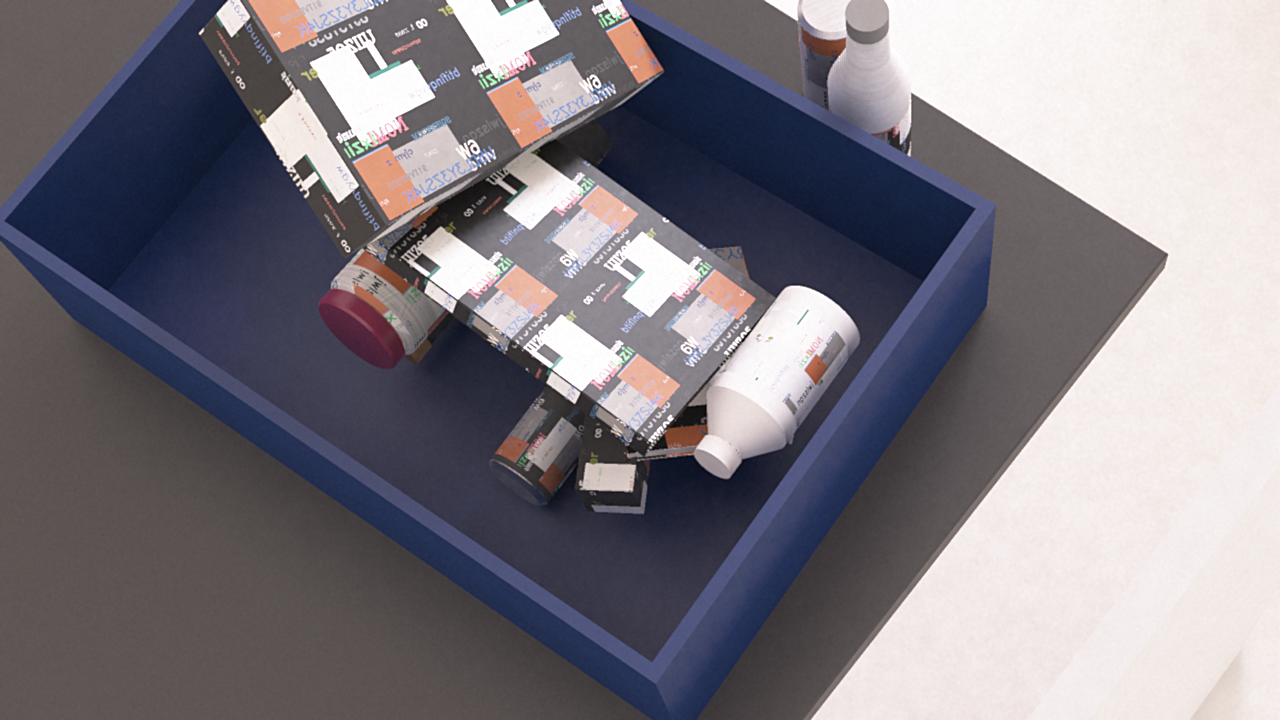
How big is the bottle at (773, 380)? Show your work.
Real size ≈ 14.4 cm
Edge pixels: (707, 469), (832, 302)
Apparent size = √((832 - 707)² + (469 - 302)²) = 209 px
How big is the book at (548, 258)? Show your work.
Real size ≈ 21.4 cm
Edge pixels: (460, 193), (711, 378)
Apparent size = √((711 - 460)² + (378 - 193)²) = 312 px
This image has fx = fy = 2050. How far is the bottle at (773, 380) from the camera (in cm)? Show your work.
Distance from the camera = focal length × real size / apparent size = 2050 × 14.4 / 209 = 141.2 cm
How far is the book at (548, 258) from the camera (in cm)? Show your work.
Distance from the camera = focal length × real size / apparent size = 2050 × 21.4 / 312 = 140.6 cm
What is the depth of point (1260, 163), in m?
2.38
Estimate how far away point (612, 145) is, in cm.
163.4
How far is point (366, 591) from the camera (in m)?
1.52
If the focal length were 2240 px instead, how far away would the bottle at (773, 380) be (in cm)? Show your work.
Distance from the camera = focal length × real size / apparent size = 2240 × 14.4 / 209 = 154.3 cm
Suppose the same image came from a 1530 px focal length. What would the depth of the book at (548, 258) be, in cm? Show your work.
Distance from the camera = focal length × real size / apparent size = 1530 × 21.4 / 312 = 104.9 cm
